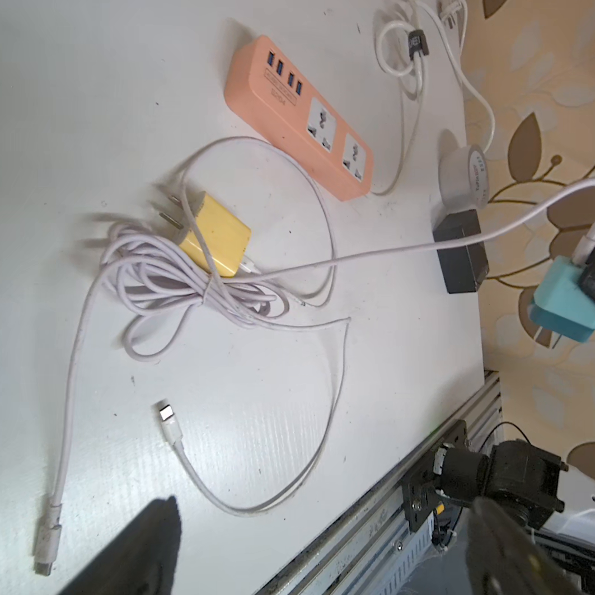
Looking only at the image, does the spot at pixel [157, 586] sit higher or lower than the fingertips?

Lower

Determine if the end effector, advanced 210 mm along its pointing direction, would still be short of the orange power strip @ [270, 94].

Yes

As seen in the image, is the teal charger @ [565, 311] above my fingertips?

Yes

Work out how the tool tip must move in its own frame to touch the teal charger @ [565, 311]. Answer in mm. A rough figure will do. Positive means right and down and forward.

(176, 37, 179)

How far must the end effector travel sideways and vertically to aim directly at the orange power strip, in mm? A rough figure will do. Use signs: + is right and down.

(-40, -95)

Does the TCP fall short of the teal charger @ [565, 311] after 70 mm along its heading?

Yes

